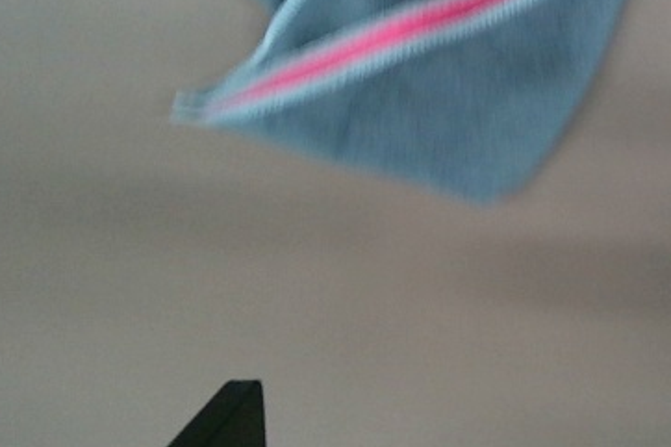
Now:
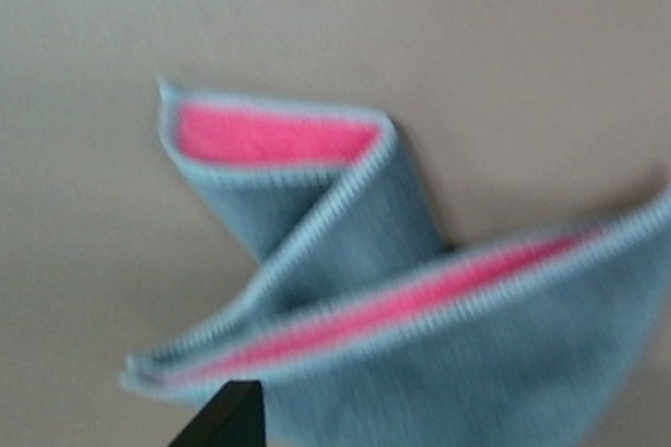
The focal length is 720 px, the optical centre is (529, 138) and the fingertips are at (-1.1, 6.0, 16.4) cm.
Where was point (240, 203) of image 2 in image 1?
out of view
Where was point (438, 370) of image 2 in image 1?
[426, 83]
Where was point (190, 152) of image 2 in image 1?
out of view
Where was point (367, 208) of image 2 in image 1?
out of view
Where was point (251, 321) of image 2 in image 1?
[270, 56]
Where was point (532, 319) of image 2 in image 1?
[503, 40]
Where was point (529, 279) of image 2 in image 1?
[497, 5]
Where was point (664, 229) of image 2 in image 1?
out of view
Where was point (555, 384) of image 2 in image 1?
[524, 93]
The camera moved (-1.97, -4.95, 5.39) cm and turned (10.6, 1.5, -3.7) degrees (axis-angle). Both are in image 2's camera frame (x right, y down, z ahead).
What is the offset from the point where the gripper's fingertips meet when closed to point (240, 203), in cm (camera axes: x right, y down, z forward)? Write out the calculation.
Same point in image 1: out of view, so can't triangulate
Depth ≈ 24.9 cm
Right of the camera = (x - centre x) × depth / focal length = (240 - 529) × 24.9 / 720 = -10.0 cm
Down from the camera = (y - centre y) × depth / focal length = (203 - 138) × 24.9 / 720 = 2.2 cm
From the fingertips = (right, down, depth) - fingertips = (-10.0, 2.2, 24.9) - (-1.1, 6.0, 16.4) = (-8.9, -3.8, 8.5) cm
Is that point where the fingertips would close? no
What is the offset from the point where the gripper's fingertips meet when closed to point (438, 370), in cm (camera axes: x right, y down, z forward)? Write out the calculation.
Same point in image 1: (426, 83)
Lens distortion: small
Without the rotation = (426, 83) rotated by (-10.6, -1.5, 3.7) degrees = (406, 209)
Shift in y = 209 - 370 = -161 px
Pixels from centre = 209 - 138 = 71 px
Depth = (focal length × move down - pixels from centre × move ahead) / shift = (720 × (-4.95) - 71 × 5.39) / (-161) = (-3564 - 382.69) / (-161) = -3946.69 / (-161) = 24.5 cm
Right of the camera = (x - centre x) × depth / focal length = (438 - 529) × 24.5 / 720 = -3.1 cm
Down from the camera = (y - centre y) × depth / focal length = (370 - 138) × 24.5 / 720 = 7.9 cm
From the fingertips = (right, down, depth) - fingertips = (-3.1, 7.9, 24.5) - (-1.1, 6.0, 16.4) = (-2.0, 1.9, 8.1) cm
Is that point where the fingertips would close? no
